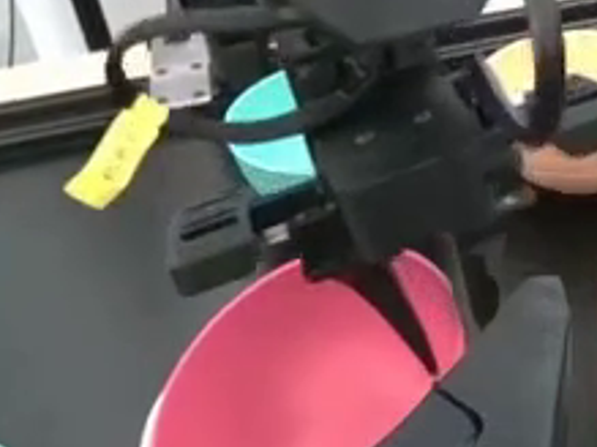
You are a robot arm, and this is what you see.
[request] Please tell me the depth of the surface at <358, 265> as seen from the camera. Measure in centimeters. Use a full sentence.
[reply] Relative to the camera, the surface at <358, 265> sits at a depth of 33.9 centimeters.
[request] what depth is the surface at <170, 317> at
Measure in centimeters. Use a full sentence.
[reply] From the viewpoint of this photo, the surface at <170, 317> is 58.8 centimeters away.
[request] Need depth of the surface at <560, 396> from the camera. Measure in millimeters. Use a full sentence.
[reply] Along the camera's viewing axis, the surface at <560, 396> is 73 millimeters out.
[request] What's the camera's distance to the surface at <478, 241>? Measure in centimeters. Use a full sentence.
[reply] In camera coordinates, the surface at <478, 241> has a depth of 34.0 centimeters.
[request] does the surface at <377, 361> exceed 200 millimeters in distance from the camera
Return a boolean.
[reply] True
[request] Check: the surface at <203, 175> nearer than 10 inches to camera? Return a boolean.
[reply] False
